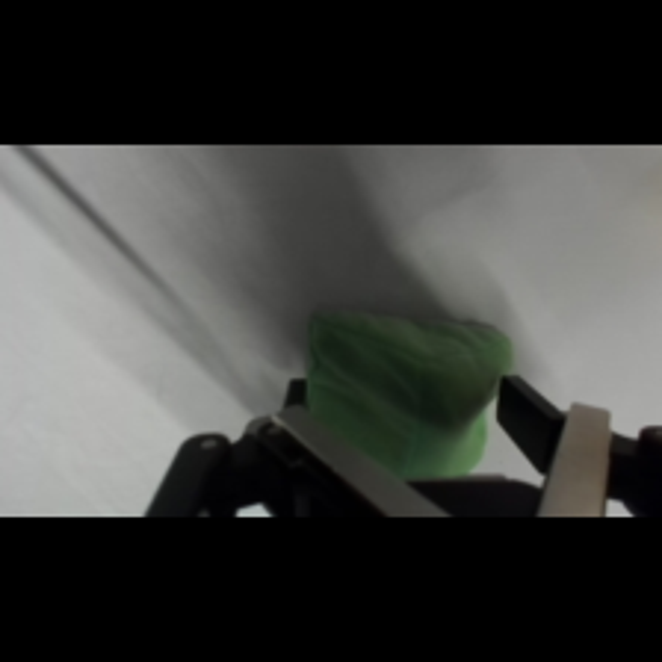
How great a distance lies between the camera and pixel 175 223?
0.159m

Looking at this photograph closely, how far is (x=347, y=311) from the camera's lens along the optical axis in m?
0.175

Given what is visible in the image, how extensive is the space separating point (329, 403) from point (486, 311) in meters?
0.090

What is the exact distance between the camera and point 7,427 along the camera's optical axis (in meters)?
0.196

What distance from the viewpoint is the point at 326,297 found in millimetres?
172

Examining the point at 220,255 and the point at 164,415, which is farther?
the point at 164,415

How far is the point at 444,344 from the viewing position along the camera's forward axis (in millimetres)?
145

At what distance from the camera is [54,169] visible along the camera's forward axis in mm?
151

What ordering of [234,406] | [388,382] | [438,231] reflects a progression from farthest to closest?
[234,406] → [438,231] → [388,382]

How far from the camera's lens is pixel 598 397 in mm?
194

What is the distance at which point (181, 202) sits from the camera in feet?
0.513

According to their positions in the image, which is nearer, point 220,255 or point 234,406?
point 220,255

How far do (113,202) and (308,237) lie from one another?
8.6cm

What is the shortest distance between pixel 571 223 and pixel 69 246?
228 millimetres

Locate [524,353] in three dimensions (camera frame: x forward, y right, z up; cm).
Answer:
(18.4, 9.9, -0.9)

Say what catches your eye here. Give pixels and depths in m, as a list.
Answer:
- green triangle [406,385]: 0.137 m

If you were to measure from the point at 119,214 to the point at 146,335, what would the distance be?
0.188 feet

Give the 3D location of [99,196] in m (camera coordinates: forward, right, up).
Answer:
(0.155, -0.101, 0.061)
